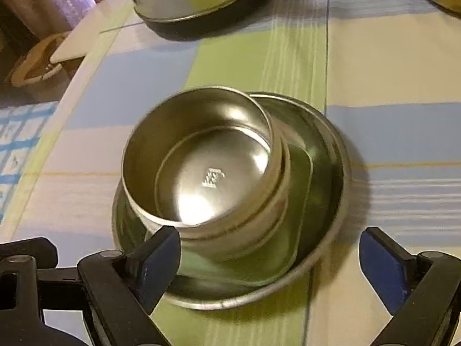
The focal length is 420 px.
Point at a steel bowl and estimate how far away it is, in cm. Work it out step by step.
Position in the image: (204, 161)
Endpoints: (131, 134), (285, 201)
Size in pixels = √((285 - 131)² + (201 - 134)²) = 168 px
Actual size ≈ 12.4 cm
Distance from the camera = focal length · actual size / size in pixels = 420 · 12.4 / 168 = 31.0 cm
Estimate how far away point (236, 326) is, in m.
0.289
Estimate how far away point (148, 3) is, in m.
0.521
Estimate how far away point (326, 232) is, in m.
0.290
